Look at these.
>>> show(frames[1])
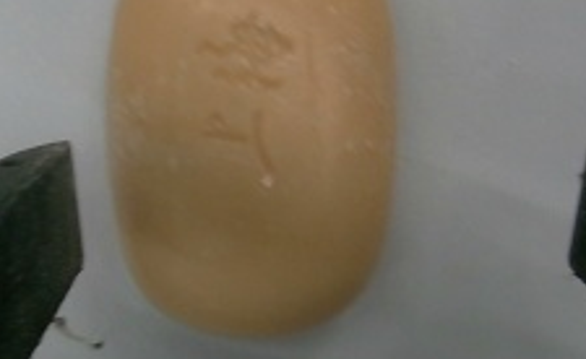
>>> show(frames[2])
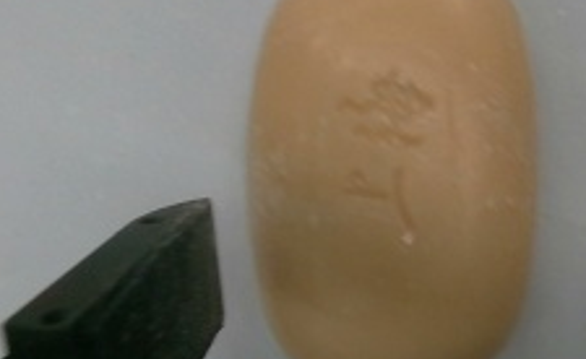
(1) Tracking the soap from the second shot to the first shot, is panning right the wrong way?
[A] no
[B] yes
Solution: B
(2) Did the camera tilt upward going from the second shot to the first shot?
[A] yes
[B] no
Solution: B
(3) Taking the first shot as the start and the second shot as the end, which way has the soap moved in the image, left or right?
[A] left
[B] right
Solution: B
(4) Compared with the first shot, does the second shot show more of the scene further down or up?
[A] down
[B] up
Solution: B
